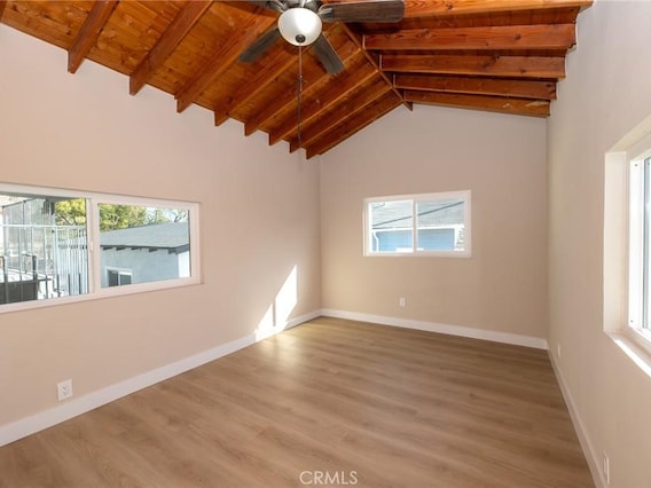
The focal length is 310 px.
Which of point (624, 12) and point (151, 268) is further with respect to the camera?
point (151, 268)

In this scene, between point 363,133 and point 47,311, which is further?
point 363,133

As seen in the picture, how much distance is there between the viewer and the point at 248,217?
4.22 metres

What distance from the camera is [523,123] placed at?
3.83 meters

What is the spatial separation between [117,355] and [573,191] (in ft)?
13.1

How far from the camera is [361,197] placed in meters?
5.14

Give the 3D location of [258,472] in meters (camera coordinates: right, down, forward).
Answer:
(-0.41, 1.41, 1.94)

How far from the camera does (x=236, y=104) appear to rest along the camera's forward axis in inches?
140

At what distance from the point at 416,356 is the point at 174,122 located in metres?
3.74

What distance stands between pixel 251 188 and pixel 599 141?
3.59 metres

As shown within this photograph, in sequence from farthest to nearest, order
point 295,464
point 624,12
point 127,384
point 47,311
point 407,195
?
1. point 407,195
2. point 127,384
3. point 47,311
4. point 295,464
5. point 624,12

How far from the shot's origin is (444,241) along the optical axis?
4.49 meters

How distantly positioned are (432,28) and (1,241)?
3.81 meters

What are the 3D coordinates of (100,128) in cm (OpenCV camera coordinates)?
(-195, -100, 275)

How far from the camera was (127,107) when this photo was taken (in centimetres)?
294

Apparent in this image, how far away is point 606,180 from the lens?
160 centimetres

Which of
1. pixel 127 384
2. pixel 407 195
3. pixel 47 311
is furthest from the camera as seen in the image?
pixel 407 195

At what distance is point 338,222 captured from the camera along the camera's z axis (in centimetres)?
539

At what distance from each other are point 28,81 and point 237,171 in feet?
6.67

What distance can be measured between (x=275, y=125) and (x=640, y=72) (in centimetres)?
386

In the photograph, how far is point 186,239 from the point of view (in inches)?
141

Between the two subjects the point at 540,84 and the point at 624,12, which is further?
the point at 540,84

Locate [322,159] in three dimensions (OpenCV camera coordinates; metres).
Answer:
(-0.05, -1.49, 5.53)
